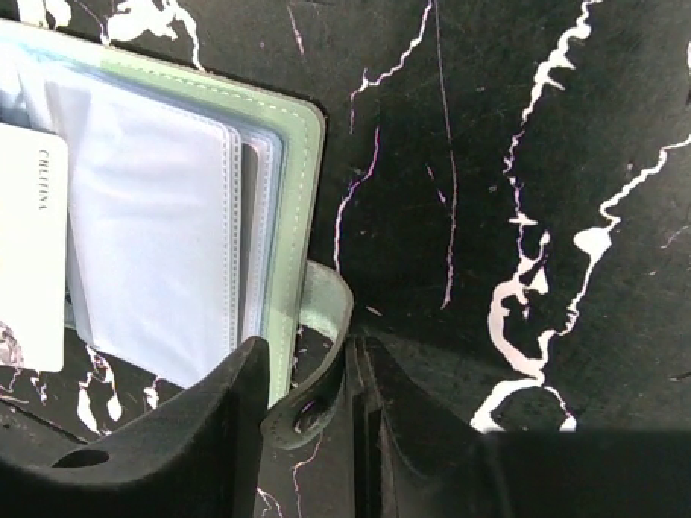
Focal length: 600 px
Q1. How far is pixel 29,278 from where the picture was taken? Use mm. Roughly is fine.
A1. 172 mm

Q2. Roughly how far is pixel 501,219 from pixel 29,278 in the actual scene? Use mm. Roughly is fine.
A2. 134 mm

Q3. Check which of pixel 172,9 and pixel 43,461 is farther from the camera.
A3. pixel 43,461

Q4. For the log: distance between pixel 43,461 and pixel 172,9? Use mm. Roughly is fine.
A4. 249 mm

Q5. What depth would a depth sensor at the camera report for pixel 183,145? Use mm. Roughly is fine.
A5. 138 mm

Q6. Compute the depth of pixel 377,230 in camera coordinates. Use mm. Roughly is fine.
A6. 144 mm

